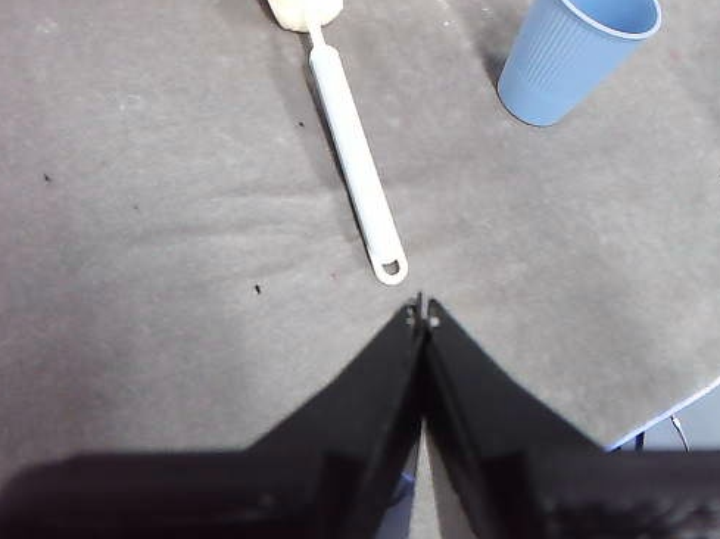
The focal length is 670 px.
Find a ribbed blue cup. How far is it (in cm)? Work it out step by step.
Location: (595, 24)
Endpoints: (534, 0), (604, 77)
Size in pixels = √((604 − 534)² + (77 − 0)²) = 104 px
True size ≈ 7.0 cm
Depth = focal length × true size ÷ size in pixels = 670 × 7.0 ÷ 104 = 45.1 cm
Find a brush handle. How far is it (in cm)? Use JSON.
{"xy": [386, 252], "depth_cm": 38.4}
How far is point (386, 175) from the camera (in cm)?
42.8
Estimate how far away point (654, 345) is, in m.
0.425
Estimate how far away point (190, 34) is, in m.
0.437
